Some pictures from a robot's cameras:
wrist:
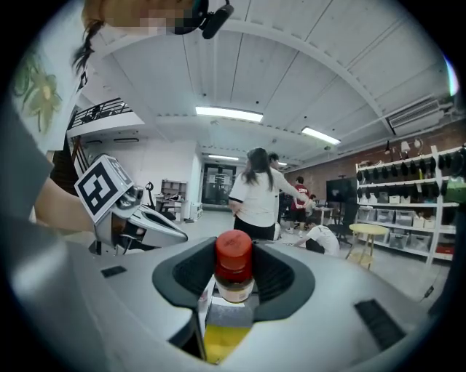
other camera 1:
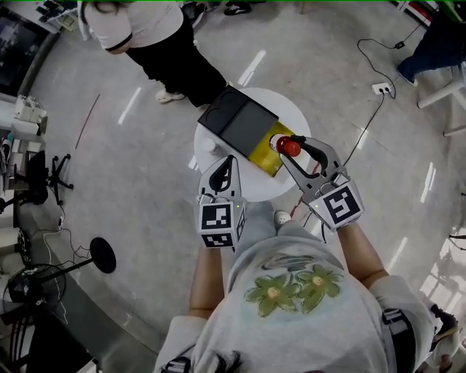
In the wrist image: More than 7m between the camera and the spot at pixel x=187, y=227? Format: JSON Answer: {"result": false}
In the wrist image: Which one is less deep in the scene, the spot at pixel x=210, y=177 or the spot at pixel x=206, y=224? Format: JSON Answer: {"result": "spot at pixel x=206, y=224"}
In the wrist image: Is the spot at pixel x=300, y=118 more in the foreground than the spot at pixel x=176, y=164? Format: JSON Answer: {"result": true}
